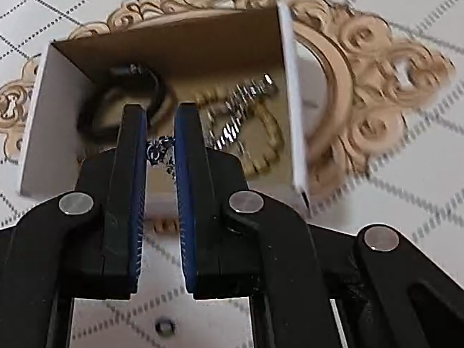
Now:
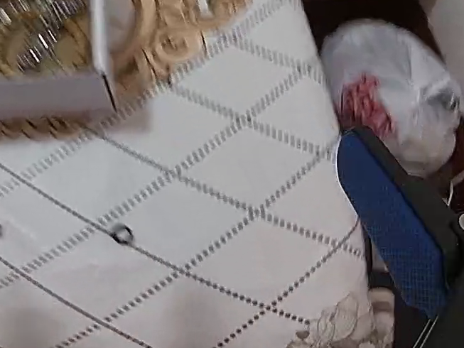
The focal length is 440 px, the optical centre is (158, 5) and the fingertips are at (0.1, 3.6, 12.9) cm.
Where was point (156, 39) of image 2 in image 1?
[353, 122]
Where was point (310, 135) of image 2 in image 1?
out of view
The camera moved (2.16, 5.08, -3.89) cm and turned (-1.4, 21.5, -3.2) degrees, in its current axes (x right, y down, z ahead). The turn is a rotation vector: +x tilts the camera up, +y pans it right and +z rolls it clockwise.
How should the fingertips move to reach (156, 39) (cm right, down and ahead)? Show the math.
In image 1: (353, 122)
Lens distortion: too large to triangulate
Depth ≈ 34.5 cm
Right of the camera = (x − centre x) × depth / focal length = (156 − 158) × 34.5 / 440 = -0.2 cm
Down from the camera = (y − centre y) × depth / focal length = (39 − 5) × 34.5 / 440 = 2.7 cm
From the fingertips = (right, down, depth) − fingertips = (-0.2, 2.7, 34.5) − (0.1, 3.6, 12.9) = (-0.3, -0.9, 21.6) cm
Between the fingers? no
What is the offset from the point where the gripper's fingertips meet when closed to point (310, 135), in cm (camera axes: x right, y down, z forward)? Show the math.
In image 1: out of view, so can't triangulate
Depth ≈ 29.4 cm
Right of the camera ≈ 11.0 cm
Down from the camera ≈ 9.4 cm
From the fingertips = (right, down, depth) − fingertips = (11.0, 9.4, 29.4) − (0.1, 3.6, 12.9) = (10.9, 5.8, 16.5) cm
Between the fingers? no
